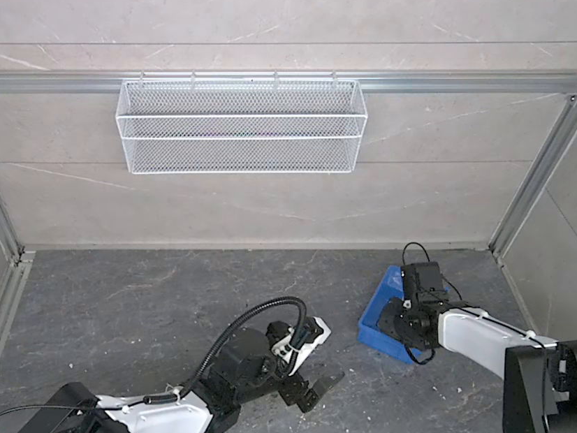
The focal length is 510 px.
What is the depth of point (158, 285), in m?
1.165
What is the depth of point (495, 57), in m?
0.926
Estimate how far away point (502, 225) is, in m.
1.223
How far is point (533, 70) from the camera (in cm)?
93.9
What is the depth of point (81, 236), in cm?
125.6
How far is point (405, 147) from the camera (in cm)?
106.2
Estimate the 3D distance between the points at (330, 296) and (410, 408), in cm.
30.2
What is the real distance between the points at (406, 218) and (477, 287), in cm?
22.6
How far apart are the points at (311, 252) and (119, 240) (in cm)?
47.6
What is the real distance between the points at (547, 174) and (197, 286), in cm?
79.2
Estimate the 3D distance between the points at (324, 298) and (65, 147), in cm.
64.5
